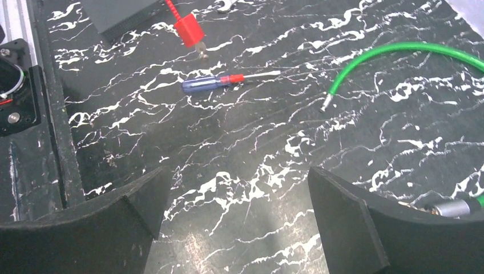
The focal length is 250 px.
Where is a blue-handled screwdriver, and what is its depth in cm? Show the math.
Location: (207, 83)
Edges: (182, 87), (280, 72)
Size in the image = √((280 - 182)² + (87 - 72)²) = 99 px
Physical size ≈ 16.3 cm
Depth = focal length × physical size / size in the image = 250 × 16.3 / 99 = 41.2 cm
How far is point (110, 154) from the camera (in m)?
0.392
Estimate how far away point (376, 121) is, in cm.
38.1
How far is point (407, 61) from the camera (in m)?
0.413
